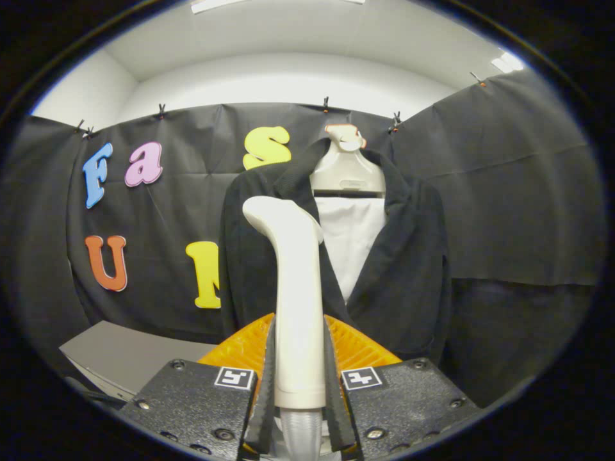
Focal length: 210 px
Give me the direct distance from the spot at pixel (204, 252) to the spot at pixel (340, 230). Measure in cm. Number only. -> 59.5
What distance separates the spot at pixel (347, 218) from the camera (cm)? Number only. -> 30.7
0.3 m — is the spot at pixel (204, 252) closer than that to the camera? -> no
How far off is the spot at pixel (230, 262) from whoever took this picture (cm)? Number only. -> 29.4
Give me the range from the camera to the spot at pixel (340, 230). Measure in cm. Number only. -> 30.4
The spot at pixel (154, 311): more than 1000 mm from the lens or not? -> no
